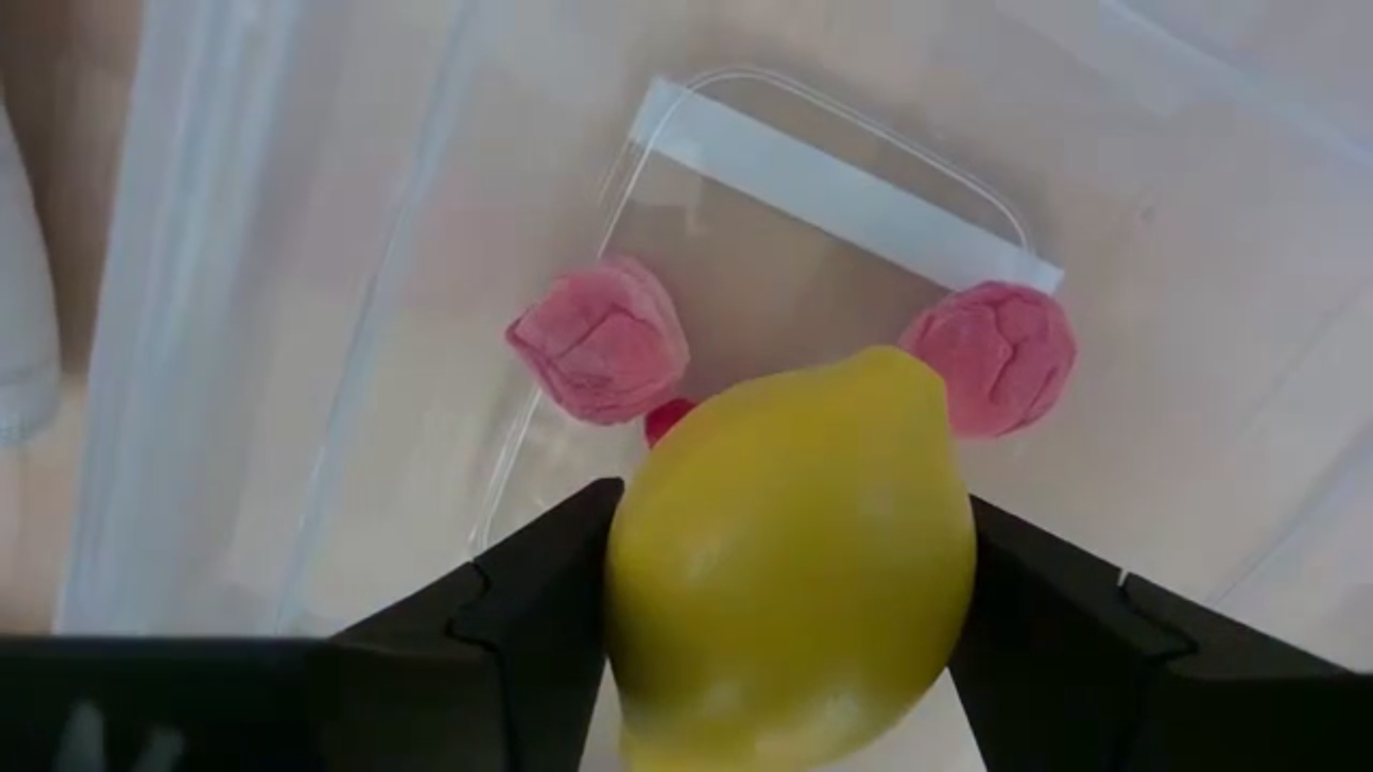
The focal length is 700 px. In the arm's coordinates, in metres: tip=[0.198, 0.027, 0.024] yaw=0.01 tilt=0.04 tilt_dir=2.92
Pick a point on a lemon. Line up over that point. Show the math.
Lemon: at (792, 562)
Going straight down, the gripper lands at: (757, 514)
Error right in the picture ~ 0.002 m
Error up in the picture ~ 0.013 m (as if seen from straight overhead; perspective puts the point's pixel below the landing spot)
Picture right, in the arm's axes = (cos(yaw), sin(yaw)) = (cos(0.01), sin(0.01)) = (1.000, 0.010)
Picture up, in the arm's axes = (-sin(yaw), cos(yaw)) = (-0.010, 1.000)
Move = error right * picture right + error up * picture up = 0.002 * (1.000, 0.010) + 0.013 * (-0.010, 1.000) = (0.002, 0.013) m
Target = tip + move = (0.198, 0.027) + (0.002, 0.013) = (0.200, 0.040) m
Length of the move = sqrt(0.002**2 + 0.013**2) = 0.013 m
Lined up before moving (within 0.02 m)? 0.013 < 0.02, so yes
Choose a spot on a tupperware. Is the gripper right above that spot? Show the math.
Tupperware: at (709, 279)
Going straight down, the gripper lands at: (757, 514)
Error right in the picture ~ -0.008 m
Error up in the picture ~ 0.031 m
Picture right, in the arm's axes = (cos(yaw), sin(yaw)) = (cos(0.01), sin(0.01)) = (1.000, 0.010)
Picture up, in the arm's axes = (-sin(yaw), cos(yaw)) = (-0.010, 1.000)
Move = error right * picture right + error up * picture up = -0.008 * (1.000, 0.010) + 0.031 * (-0.010, 1.000) = (-0.008, 0.031) m
Target = tip + move = (0.198, 0.027) + (-0.008, 0.031) = (0.190, 0.058) m
Length of the move = sqrt((-0.008)**2 + 0.031**2) = 0.032 m
Lined up (within 0.02 m)? 0.032 >= 0.02, so no
